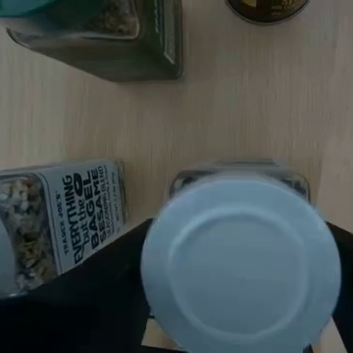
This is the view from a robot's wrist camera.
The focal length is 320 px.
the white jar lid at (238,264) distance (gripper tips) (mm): 39
